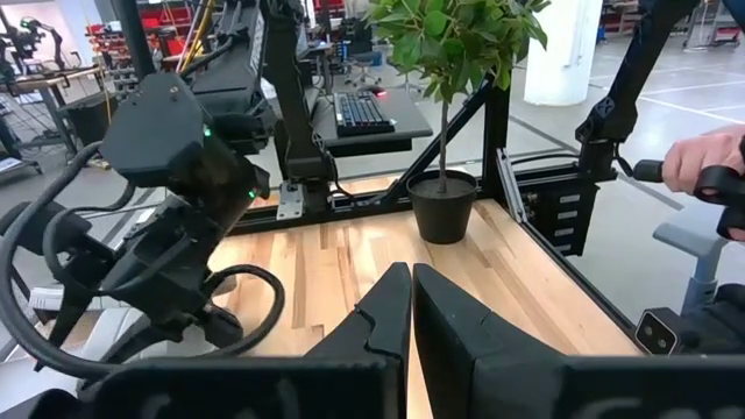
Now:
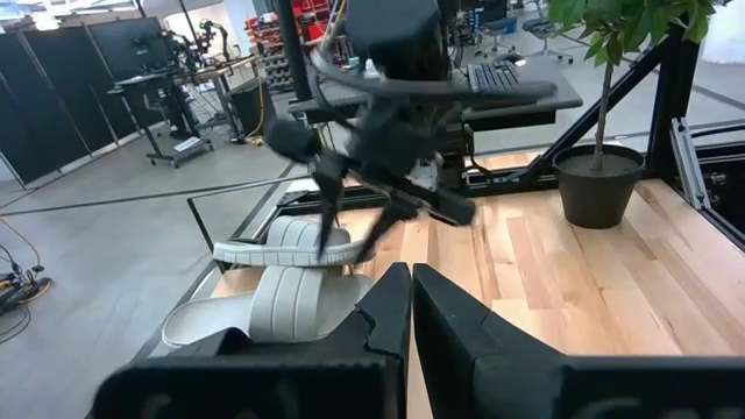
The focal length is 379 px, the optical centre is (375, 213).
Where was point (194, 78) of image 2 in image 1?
[12, 87]
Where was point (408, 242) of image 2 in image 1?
[274, 268]
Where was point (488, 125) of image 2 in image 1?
[355, 150]
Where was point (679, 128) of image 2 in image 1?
[502, 157]
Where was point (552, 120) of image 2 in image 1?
[409, 147]
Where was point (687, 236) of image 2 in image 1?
[512, 246]
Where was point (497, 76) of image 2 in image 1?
[360, 105]
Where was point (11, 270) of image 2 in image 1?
out of view
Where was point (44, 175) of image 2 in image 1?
out of view
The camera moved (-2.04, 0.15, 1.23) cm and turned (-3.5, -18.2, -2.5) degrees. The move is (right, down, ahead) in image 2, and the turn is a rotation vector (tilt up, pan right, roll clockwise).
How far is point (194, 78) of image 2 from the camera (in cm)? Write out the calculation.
In image 1: (12, 87)
Lens distortion: small
Without the rotation = (12, 87) rotated by (3.5, 18.2, 2.5) degrees = (194, 78)
Shift in x = 194 − 194 = 0 px, too small to triangulate
Estimated depth ≈ 419.2 cm
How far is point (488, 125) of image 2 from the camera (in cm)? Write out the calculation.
In image 1: (355, 150)
Lens distortion: small
Without the rotation = (355, 150) rotated by (3.5, 18.2, 2.5) degrees = (482, 125)
Shift in x = 482 − 488 = -6 px, too small to triangulate
Estimated depth ≈ 96.2 cm
